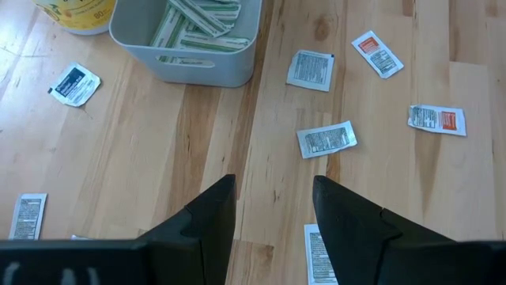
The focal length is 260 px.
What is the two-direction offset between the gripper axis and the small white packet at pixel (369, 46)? 13.0 centimeters to the right, 6.2 centimeters up.
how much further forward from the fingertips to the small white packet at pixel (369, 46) Approx. 23.9 centimeters.
